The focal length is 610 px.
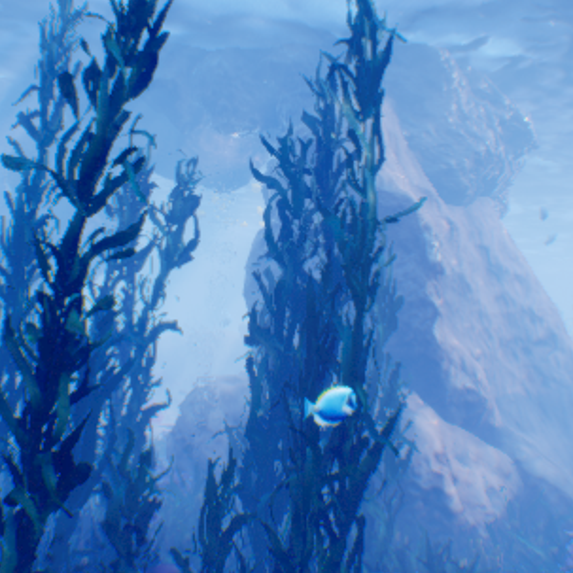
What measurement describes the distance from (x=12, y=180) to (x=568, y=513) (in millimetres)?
20814

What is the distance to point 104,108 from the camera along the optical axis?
4.04m

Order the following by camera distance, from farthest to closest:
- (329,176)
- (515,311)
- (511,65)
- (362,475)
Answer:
(511,65)
(515,311)
(329,176)
(362,475)

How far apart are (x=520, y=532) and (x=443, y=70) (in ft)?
38.8

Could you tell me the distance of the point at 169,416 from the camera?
28428mm

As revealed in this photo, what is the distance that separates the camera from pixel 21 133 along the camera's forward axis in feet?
74.5

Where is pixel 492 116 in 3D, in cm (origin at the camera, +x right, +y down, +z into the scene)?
(613, -516, 1762)

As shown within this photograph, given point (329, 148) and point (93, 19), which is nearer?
point (329, 148)

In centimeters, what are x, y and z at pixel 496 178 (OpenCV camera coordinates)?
(640, -341, 1837)

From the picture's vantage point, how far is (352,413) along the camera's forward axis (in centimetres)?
574

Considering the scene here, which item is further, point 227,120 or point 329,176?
point 227,120

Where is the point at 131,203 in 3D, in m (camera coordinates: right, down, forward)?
(-2.46, -1.37, 9.42)

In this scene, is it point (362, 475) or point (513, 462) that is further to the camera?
point (513, 462)

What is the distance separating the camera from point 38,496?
176 inches

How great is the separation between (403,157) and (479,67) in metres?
5.34

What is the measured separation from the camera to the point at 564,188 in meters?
32.3

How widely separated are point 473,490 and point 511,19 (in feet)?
37.5

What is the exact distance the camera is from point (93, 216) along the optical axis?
25.7 meters

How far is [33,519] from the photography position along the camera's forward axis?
14.3ft

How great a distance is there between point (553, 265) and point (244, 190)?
39775mm

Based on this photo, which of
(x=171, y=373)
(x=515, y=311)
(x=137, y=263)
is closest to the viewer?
(x=137, y=263)

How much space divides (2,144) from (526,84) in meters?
20.6

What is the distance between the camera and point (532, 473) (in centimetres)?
1252
